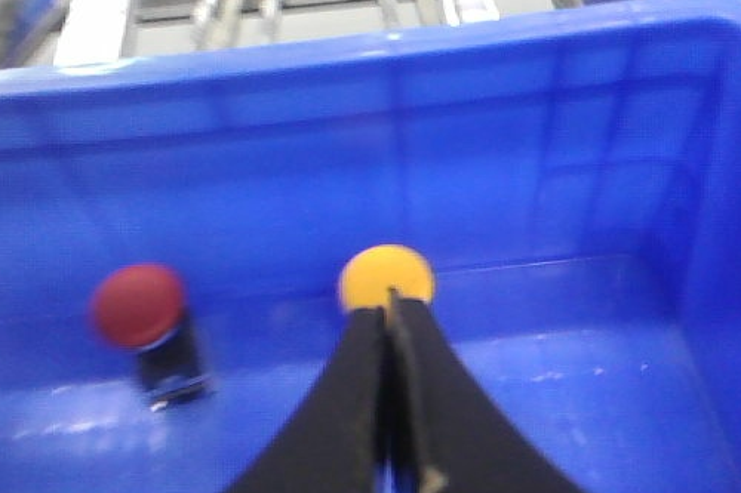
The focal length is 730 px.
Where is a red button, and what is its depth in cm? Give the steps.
Location: (137, 307)
Endpoints: (91, 305), (184, 305)
Span in pixels = 184 - 91 = 93 px
Real span ~ 3.9 cm
Depth = focal length * real span / span in pixels = 730 * 3.9 / 93 = 30.6 cm
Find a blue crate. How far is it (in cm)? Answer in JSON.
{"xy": [618, 178], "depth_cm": 34.5}
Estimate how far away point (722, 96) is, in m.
0.293
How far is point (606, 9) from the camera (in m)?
0.283
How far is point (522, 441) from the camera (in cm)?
7.5
